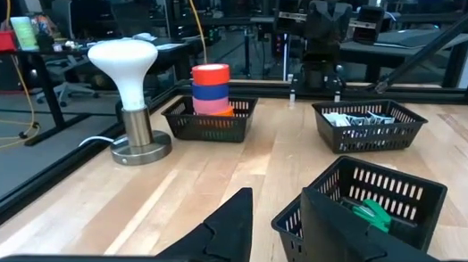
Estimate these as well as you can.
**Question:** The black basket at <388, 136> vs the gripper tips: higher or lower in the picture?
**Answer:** The black basket at <388, 136> is higher in the picture.

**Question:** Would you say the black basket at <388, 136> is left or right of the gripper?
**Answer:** The black basket at <388, 136>? right.

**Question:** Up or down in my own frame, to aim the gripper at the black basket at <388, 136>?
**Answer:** The gripper should go down.

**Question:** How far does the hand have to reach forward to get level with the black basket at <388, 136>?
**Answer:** 0.34 m.

